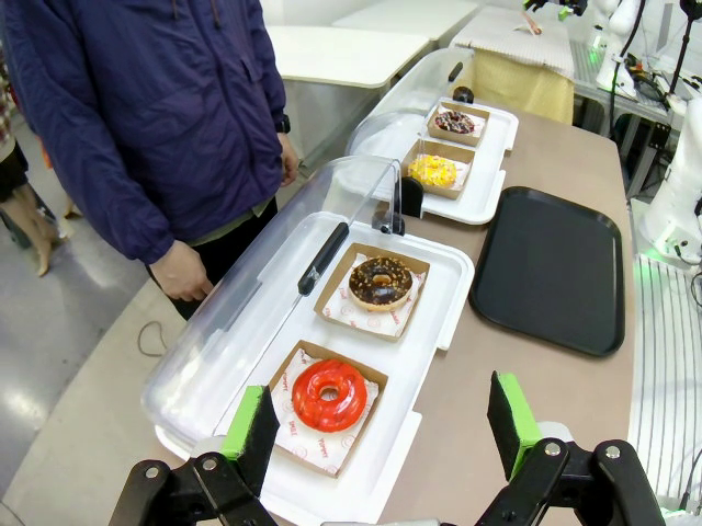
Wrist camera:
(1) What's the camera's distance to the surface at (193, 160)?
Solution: 1.9 ft
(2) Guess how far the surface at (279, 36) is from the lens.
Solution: 5.0 ft
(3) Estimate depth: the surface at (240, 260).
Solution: 1.9 ft
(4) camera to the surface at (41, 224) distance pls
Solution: 6.2 ft
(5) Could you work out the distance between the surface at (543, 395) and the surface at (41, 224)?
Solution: 8.5 ft
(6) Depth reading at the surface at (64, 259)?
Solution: 6.4 ft
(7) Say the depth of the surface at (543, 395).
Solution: 1.6 ft
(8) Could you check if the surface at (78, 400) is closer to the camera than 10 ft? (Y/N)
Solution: Y
